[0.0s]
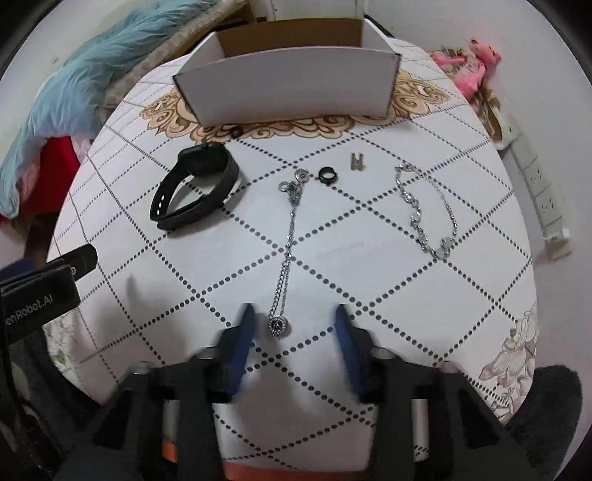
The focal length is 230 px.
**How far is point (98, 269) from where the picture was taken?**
around 156 mm

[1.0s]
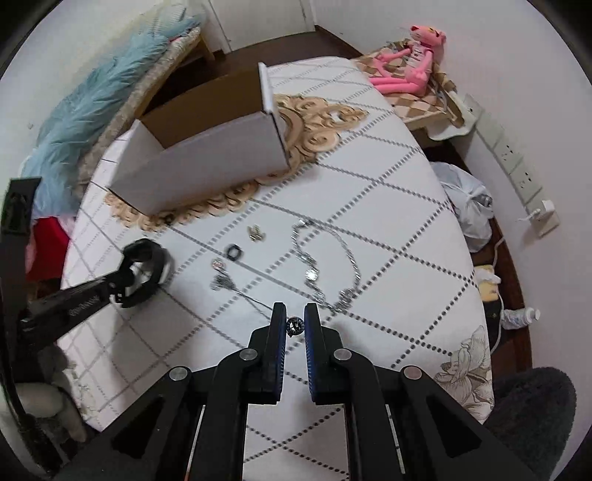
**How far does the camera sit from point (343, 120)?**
around 223 mm

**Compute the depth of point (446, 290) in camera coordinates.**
around 141 mm

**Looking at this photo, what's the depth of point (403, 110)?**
around 512 mm

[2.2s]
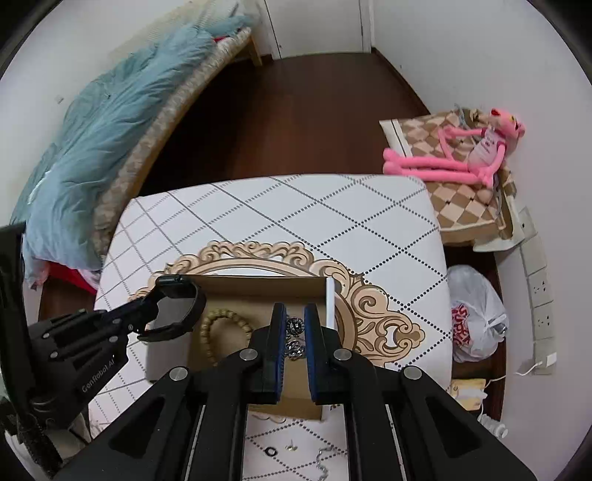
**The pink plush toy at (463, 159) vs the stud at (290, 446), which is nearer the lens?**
the stud

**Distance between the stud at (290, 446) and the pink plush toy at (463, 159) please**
around 811 mm

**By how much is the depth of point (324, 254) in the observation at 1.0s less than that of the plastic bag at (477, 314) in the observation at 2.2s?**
245 mm

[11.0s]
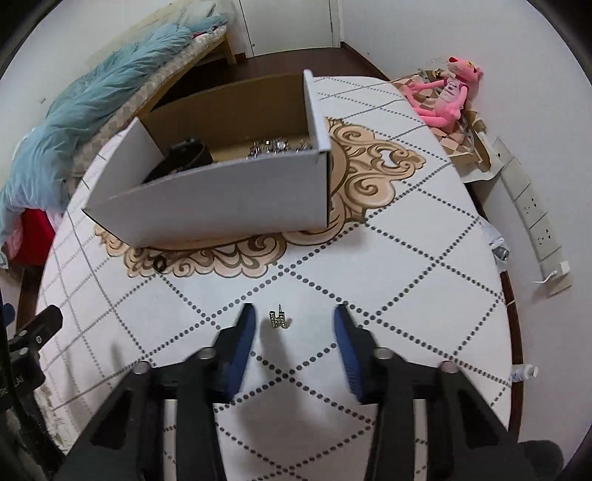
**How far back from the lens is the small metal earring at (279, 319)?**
around 134 mm

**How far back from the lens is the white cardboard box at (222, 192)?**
around 119 mm

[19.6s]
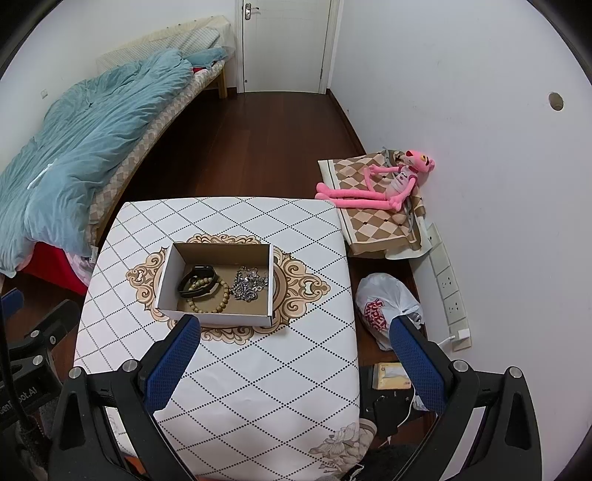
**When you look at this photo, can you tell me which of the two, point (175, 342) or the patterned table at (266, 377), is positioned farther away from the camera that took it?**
the patterned table at (266, 377)

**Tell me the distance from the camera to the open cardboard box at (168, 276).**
around 336 mm

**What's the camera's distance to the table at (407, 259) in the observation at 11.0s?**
around 142 mm

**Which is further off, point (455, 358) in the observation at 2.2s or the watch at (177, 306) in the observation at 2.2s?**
point (455, 358) in the observation at 2.2s

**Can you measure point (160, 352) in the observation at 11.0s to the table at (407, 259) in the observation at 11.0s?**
around 188 mm

